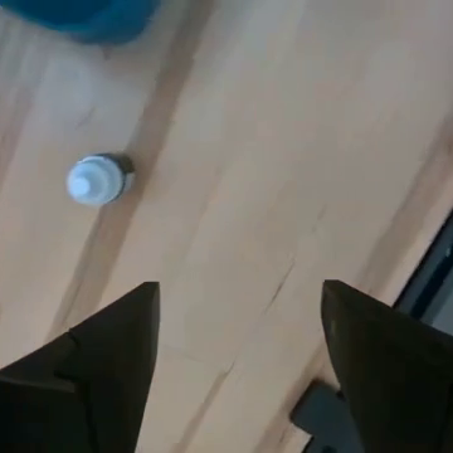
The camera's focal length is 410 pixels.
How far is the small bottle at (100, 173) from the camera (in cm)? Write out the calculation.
Physical size ≈ 1.9 cm
Edge pixels: (100, 154), (100, 205)
Apparent size = 205 - 154 = 51 px
Distance = focal length * physical size / apparent size = 410 * 1.9 / 51 = 15.3 cm
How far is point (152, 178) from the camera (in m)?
0.18
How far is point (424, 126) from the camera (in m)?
0.17
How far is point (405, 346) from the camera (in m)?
0.07
